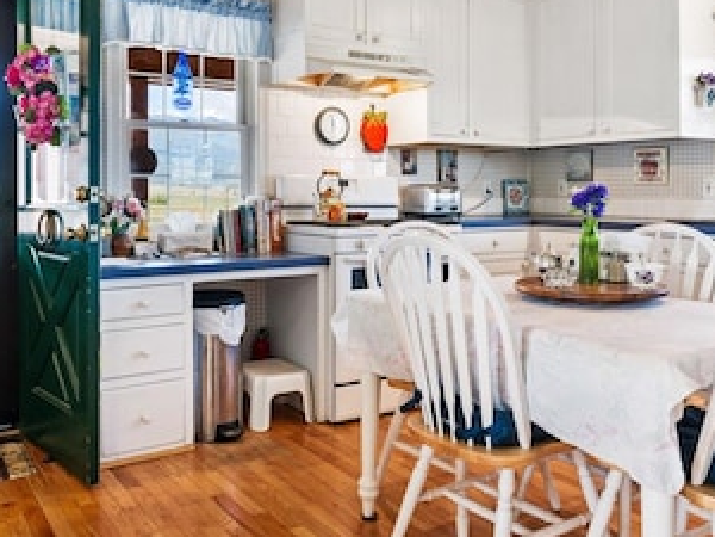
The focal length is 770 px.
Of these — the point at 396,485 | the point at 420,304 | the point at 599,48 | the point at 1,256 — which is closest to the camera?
the point at 420,304

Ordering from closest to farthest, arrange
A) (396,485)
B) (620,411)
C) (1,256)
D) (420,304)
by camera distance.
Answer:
(620,411)
(420,304)
(396,485)
(1,256)

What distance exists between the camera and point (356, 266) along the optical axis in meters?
3.79

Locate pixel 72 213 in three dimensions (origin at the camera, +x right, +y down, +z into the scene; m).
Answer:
(-1.16, -0.23, 3.15)

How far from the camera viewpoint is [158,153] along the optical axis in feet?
13.0

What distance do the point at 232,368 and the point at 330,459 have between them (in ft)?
2.10

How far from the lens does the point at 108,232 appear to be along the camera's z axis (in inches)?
144

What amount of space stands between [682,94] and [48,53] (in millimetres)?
3114

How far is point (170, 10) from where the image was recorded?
3.79m

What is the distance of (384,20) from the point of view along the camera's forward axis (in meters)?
4.19

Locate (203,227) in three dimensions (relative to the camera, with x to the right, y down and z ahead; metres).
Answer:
(-0.81, -0.22, 4.04)

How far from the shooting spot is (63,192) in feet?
10.8

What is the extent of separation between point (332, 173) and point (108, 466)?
1911 millimetres

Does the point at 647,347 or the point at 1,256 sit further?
the point at 1,256

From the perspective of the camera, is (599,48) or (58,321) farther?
(599,48)

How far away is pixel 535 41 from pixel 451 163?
0.93 metres

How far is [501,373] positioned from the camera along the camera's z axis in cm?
204

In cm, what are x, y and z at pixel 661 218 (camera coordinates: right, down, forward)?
(175, -29, 438)

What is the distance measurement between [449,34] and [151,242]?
2094 mm

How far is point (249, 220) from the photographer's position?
400cm

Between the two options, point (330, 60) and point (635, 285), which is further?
point (330, 60)

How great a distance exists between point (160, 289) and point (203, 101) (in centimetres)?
122

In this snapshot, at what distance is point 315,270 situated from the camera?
3789mm
